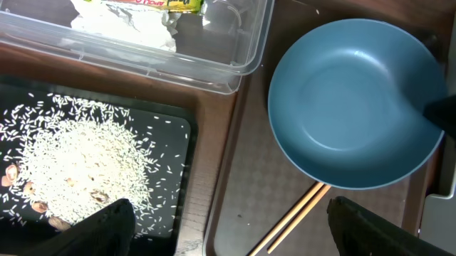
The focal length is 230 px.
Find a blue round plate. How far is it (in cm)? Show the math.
Location: (356, 100)
Edge pixels: (357, 19), (357, 188)
Apparent size = 188 − 19 = 169 px
True size ≈ 21.4 cm
Distance from the camera = focal length × true size ÷ apparent size = 230 × 21.4 ÷ 169 = 29.1 cm
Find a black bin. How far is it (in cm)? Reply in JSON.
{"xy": [179, 121], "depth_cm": 30.7}
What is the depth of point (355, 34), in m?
0.299
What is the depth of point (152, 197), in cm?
29.9
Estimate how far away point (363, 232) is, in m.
0.073
